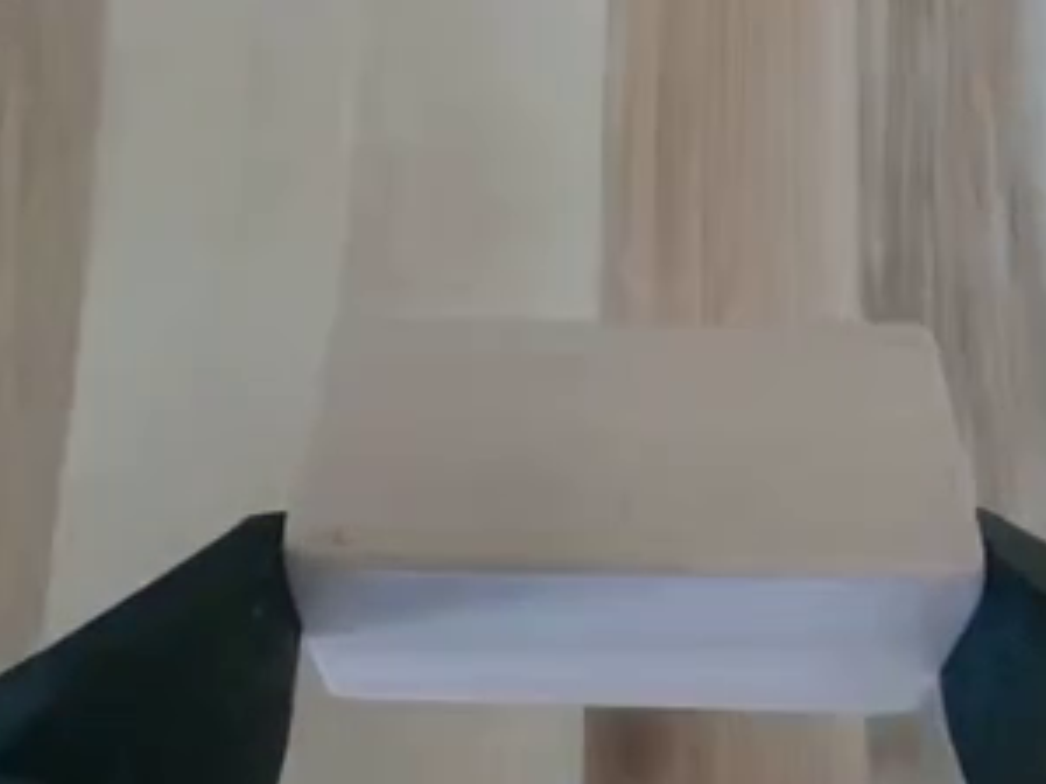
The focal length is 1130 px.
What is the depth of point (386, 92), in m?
0.198
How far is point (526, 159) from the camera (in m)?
0.193
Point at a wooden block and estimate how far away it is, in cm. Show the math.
Location: (631, 509)
Edges: (292, 518), (974, 518)
Apparent size = 974 - 292 = 682 px
True size ≈ 6.2 cm
Depth = focal length * true size / apparent size = 1130 * 6.2 / 682 = 10.3 cm
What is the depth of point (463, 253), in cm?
19.0
